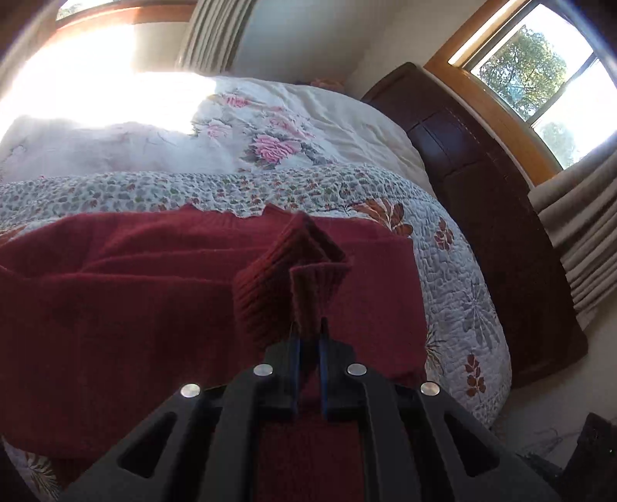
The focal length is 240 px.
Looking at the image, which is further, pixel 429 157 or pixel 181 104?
pixel 429 157

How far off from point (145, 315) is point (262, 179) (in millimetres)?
333

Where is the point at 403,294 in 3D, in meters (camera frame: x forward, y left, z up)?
(0.251, -0.107, -0.035)

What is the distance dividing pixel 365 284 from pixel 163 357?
0.617 feet

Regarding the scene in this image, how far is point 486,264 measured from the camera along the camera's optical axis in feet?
2.584

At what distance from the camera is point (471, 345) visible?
1.272 feet

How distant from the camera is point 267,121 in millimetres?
670

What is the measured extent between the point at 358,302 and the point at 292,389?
0.512ft

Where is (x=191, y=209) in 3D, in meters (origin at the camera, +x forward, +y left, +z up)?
(0.254, 0.140, 0.064)

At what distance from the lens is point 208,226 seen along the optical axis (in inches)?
8.36

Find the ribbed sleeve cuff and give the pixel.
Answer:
(293, 278)

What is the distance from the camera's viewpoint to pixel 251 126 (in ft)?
2.082

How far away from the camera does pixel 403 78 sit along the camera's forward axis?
1022 mm

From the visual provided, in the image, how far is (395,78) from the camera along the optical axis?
1.052 m

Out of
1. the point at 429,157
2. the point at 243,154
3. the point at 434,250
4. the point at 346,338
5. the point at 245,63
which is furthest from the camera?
the point at 245,63

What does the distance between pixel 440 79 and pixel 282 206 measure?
137.0 centimetres

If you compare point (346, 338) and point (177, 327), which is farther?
point (346, 338)

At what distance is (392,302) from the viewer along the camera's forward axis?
237 millimetres

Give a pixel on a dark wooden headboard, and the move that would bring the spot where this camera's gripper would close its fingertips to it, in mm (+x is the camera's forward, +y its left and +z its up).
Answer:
(482, 185), offset (664, -762, 373)

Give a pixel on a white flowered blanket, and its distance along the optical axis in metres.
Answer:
(270, 128), 0.656 metres
